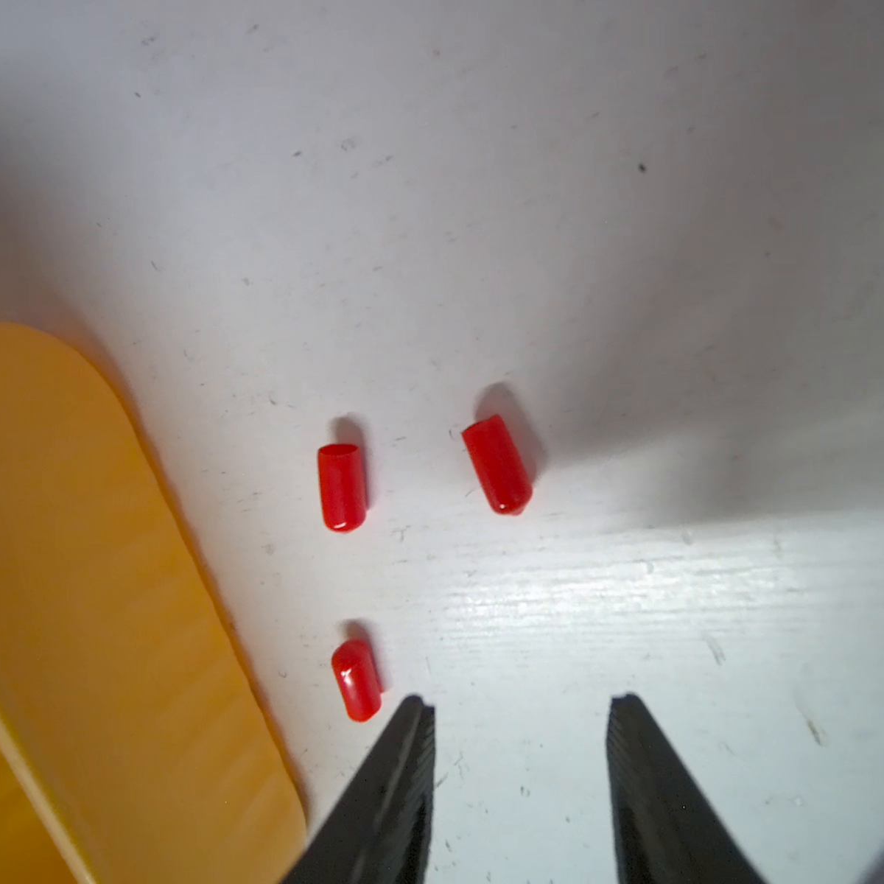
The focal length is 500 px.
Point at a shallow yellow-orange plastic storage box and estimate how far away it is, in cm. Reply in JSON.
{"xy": [39, 734], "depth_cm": 11.7}
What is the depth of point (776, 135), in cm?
9.6
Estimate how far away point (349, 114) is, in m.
0.119
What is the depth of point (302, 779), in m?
0.193
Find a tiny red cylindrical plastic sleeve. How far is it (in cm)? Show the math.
Pixel: (491, 446)
Endpoints: (479, 421), (518, 512)
Apparent size = √((518 − 479)² + (512 − 421)²) = 99 px
Physical size ≈ 2.4 cm
Distance = focal length × physical size ÷ apparent size = 500 × 2.4 ÷ 99 = 12.1 cm
